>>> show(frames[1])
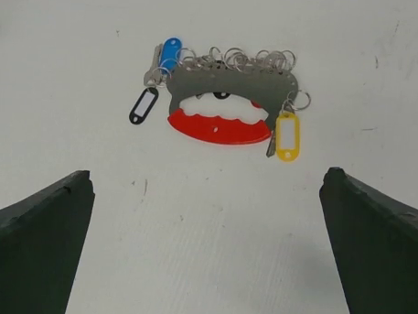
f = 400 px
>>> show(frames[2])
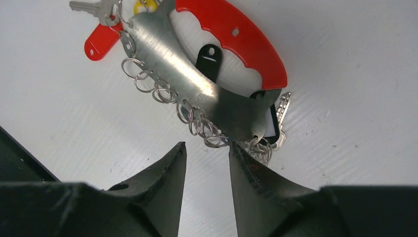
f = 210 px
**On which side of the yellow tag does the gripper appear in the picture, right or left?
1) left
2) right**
2)

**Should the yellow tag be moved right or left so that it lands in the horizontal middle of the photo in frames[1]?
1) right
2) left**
2)

